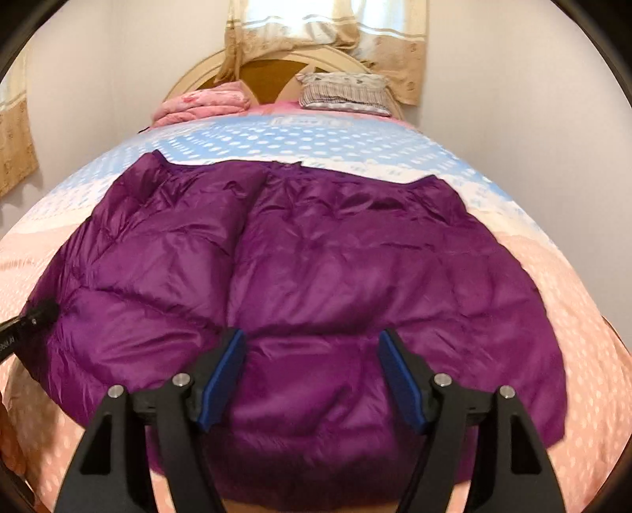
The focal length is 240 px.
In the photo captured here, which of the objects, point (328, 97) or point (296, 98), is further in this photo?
point (296, 98)

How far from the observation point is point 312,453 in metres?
0.080

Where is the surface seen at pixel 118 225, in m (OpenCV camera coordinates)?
(-0.178, -0.042, 0.173)

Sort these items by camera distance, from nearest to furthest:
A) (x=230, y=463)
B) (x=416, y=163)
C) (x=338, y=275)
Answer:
(x=230, y=463), (x=338, y=275), (x=416, y=163)

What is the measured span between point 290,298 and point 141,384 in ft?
0.316

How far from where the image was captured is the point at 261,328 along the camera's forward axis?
12.6cm

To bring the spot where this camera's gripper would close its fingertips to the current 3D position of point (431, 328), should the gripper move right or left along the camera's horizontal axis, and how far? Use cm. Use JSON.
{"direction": "right", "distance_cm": 7.1}

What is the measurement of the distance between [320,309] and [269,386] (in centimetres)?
5.0

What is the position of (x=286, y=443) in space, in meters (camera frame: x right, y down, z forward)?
(-0.009, 0.073, 0.082)

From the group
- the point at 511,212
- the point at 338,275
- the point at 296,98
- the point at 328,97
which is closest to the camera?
the point at 338,275

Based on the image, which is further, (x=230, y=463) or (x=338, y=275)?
(x=338, y=275)

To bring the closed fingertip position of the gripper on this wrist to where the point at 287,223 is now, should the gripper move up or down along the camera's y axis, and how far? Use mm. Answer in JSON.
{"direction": "up", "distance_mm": 74}

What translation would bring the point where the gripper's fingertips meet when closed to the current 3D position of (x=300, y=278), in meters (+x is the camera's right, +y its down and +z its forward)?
(-0.006, -0.031, 0.016)

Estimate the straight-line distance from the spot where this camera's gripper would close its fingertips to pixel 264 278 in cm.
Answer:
4.6

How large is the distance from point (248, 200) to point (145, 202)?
119 millimetres

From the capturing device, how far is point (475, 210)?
0.305m

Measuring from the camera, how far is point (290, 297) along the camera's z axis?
0.137 m

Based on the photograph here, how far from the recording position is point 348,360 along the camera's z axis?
11.6 cm

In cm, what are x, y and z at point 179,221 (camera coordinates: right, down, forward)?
(-10.8, -4.1, 17.9)

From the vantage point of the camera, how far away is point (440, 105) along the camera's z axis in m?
1.255

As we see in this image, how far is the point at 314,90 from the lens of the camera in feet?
3.704

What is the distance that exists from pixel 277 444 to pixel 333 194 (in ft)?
0.680

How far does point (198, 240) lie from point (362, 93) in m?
1.469

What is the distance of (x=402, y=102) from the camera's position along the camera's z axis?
4.147 feet

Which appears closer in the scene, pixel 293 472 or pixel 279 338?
pixel 293 472

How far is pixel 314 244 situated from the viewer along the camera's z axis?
174mm

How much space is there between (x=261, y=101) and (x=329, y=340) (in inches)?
67.63
